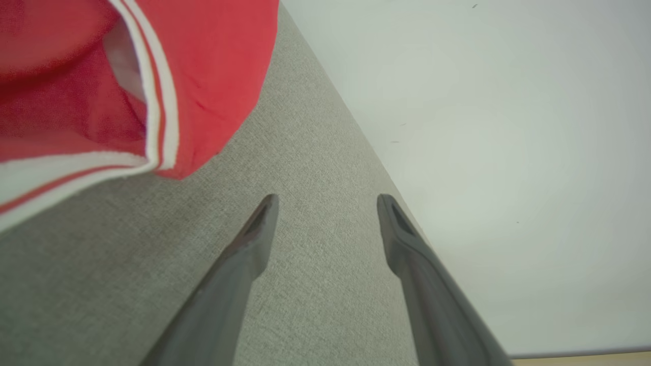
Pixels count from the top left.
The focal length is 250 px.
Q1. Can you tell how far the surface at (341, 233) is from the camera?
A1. 22.0 cm.

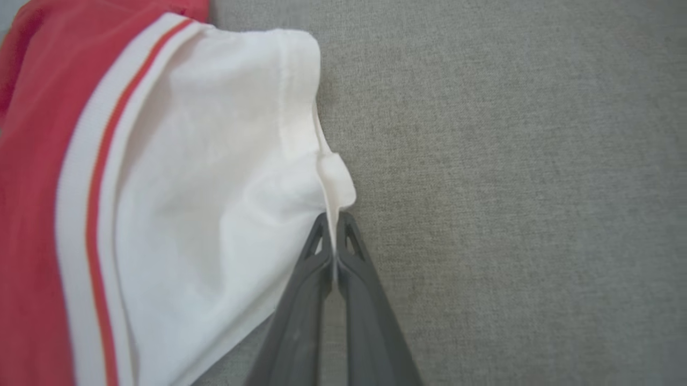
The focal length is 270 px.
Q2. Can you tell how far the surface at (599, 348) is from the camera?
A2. 8.7 cm.

